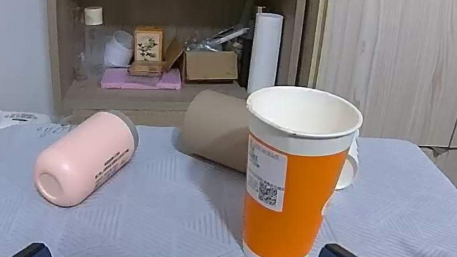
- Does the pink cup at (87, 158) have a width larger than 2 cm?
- yes
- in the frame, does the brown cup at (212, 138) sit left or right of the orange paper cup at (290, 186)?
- left
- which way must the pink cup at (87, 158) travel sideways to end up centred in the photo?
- right
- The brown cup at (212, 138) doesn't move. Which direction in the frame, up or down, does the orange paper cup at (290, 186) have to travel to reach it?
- up
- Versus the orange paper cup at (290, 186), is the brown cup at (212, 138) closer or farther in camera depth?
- farther
